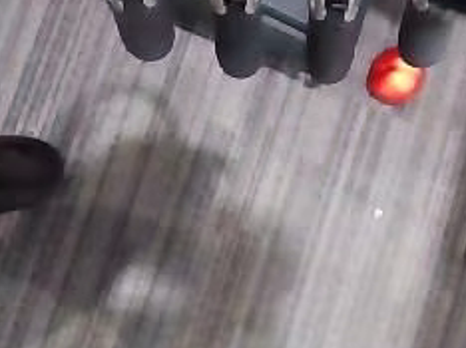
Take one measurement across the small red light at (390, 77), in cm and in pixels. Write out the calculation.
Real size: about 5.9 cm
Edge pixels: (372, 64), (414, 95)
Size in the image = sqrt((414 - 372)^2 + (95 - 64)^2) = 52 px
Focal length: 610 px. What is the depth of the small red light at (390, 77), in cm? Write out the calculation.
Depth = focal length * real size / size in the image = 610 * 5.9 / 52 = 69.2 cm
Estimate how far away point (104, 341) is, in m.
0.607
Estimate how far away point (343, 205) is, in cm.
70.0
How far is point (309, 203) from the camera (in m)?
0.683
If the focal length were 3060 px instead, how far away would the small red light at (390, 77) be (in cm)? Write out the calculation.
Depth = focal length * real size / size in the image = 3060 * 5.9 / 52 = 347.2 cm
